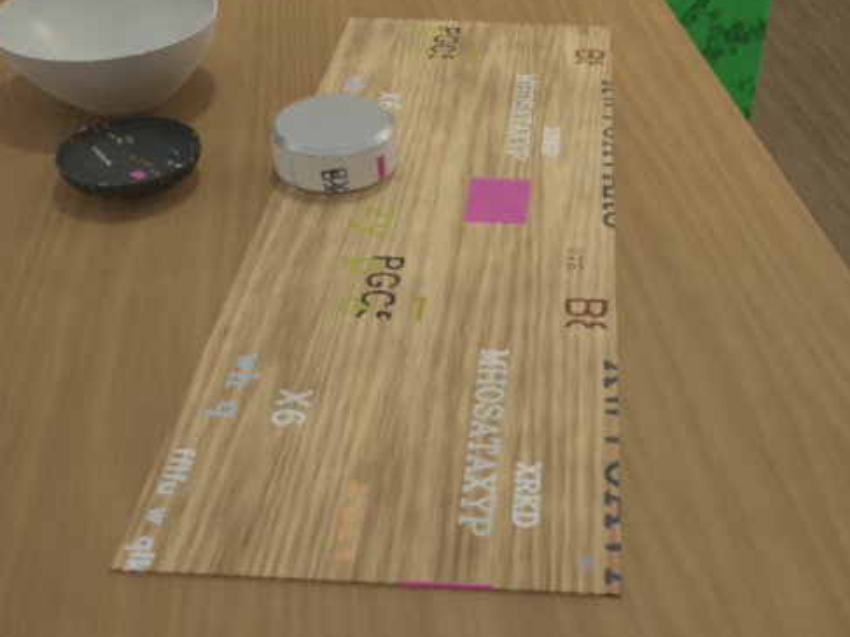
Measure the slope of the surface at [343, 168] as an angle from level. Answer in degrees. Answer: 90
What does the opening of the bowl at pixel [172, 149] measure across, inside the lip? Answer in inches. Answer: 3.6
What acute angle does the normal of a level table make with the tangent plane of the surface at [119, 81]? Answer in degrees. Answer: 28
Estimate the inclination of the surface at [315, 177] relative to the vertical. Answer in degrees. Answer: 0
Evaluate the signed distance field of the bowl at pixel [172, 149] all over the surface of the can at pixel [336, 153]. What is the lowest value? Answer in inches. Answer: 1.9
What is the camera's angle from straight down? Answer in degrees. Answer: 52
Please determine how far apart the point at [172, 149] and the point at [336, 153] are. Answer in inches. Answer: 5.5
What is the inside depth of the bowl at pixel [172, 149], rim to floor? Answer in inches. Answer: 0.8
